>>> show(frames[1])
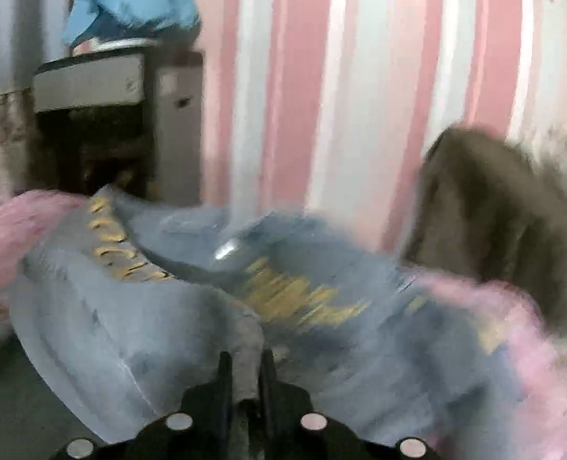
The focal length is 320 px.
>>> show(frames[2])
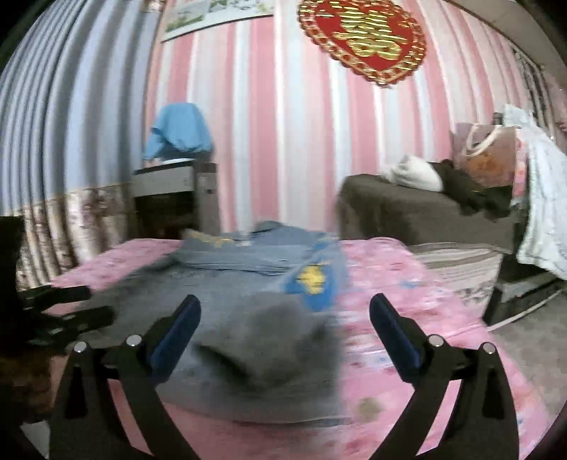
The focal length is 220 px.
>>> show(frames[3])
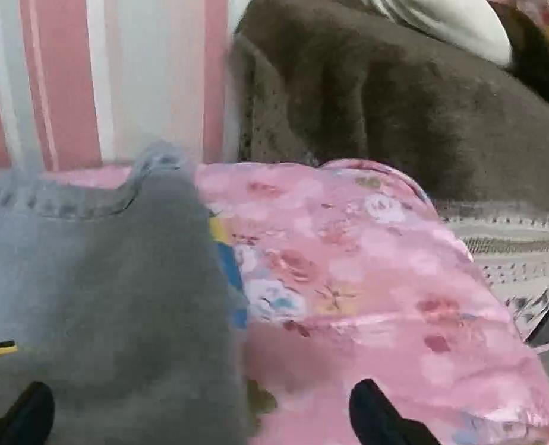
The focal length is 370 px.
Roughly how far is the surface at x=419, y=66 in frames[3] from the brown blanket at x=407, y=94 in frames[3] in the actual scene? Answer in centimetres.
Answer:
approx 3.3 cm
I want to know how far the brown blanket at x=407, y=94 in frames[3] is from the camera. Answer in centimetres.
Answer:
34.3 cm or so.
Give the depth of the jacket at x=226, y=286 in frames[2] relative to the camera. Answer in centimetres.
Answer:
40.2 cm.
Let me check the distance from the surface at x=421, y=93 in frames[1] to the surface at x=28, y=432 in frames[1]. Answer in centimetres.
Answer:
Best guess: 96.2 cm.
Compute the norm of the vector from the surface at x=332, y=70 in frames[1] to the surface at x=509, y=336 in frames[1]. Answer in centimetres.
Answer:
Estimated: 71.7 cm.
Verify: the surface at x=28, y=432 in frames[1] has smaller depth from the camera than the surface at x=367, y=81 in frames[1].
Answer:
Yep.
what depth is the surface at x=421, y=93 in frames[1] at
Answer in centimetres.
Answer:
I'd estimate 74.2 cm.
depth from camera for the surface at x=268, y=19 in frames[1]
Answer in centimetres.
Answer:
Depth: 73.4 cm.
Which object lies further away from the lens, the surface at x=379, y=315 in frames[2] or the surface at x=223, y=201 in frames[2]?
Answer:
I think the surface at x=223, y=201 in frames[2].
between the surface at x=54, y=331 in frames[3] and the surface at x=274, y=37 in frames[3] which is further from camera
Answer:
the surface at x=274, y=37 in frames[3]
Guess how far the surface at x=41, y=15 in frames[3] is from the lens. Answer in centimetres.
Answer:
Looks like 56.1 cm.
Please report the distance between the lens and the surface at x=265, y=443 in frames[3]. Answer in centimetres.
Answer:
It's 13.6 cm away.
